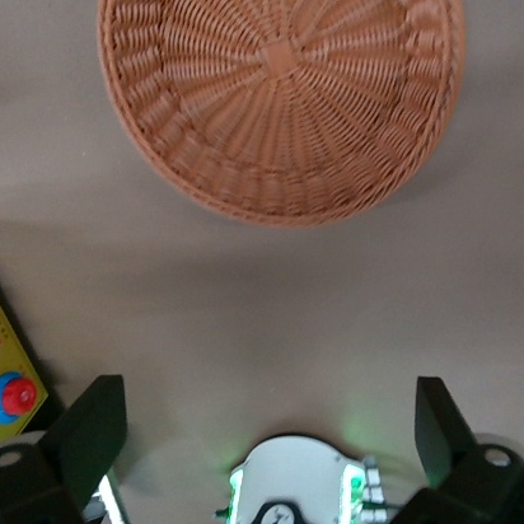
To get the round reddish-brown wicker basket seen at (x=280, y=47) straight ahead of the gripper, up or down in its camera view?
up
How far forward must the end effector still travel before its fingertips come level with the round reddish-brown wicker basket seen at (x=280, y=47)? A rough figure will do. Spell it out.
two hundred ninety-five millimetres
